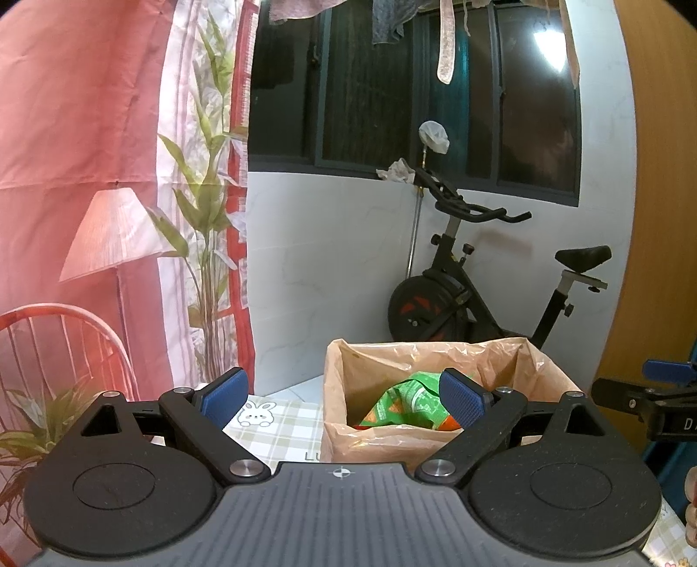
Are the camera and the printed curtain at pixel x=109, y=175 less than 75 cm apart?
yep
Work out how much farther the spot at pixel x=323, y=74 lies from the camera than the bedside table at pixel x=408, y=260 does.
can't see any bedside table
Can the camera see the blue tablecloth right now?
nope
Where along the depth axis is the green bag, counting from the camera?
33.2 cm
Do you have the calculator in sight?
nope
